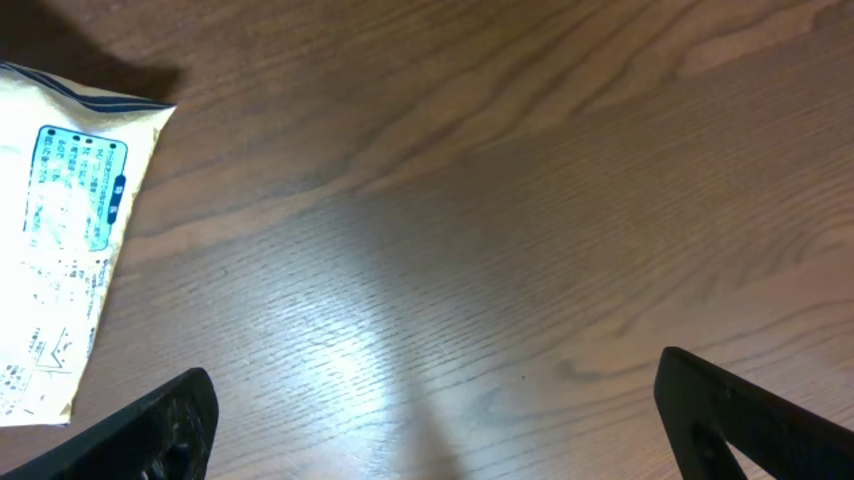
Q1. How far to go forward till I'm level with the white pouch seen at (x=78, y=131)? Give it in centimetres. Digits only.
A1. 12.5

Q2. Exercise: find the lateral displacement from the fingertips to the white pouch seen at (x=78, y=131). Give it in centimetres. Digits only. Positive means right.
A2. -15.8

Q3. in gripper-cam coordinates, is the white pouch seen at (x=78, y=131) an up move or a down move?
A3. up

